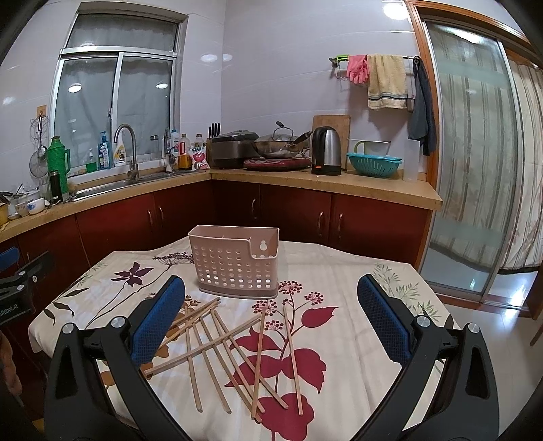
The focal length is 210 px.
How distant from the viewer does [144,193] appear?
0.851m

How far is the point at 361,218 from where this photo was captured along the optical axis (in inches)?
28.78

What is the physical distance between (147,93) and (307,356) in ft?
6.563

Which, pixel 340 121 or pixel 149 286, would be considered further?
pixel 340 121

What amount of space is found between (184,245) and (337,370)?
0.659m

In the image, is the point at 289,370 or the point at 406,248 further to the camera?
the point at 406,248

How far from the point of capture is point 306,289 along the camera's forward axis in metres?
0.467

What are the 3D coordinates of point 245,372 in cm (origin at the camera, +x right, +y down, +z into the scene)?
(-4.1, 23.9, 26.0)

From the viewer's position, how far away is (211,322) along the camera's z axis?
36.4cm

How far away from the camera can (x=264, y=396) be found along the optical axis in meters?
0.218

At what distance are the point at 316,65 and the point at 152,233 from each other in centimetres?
145.6

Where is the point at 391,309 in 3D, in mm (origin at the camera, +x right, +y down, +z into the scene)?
(55, 41, 78)

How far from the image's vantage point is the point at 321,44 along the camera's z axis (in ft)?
3.448

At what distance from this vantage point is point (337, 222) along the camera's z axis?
2.589ft

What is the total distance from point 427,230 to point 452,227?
87.2cm

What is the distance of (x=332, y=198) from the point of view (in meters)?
0.777

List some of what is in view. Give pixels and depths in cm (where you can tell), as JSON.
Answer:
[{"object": "counter", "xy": [305, 180], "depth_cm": 81.3}, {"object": "sliding glass door", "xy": [475, 170]}, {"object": "flowered tablecloth", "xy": [339, 271], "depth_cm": 53.0}, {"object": "pale pink perforated utensil holder", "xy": [234, 263], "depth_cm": 41.3}]

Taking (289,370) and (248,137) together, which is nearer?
(289,370)
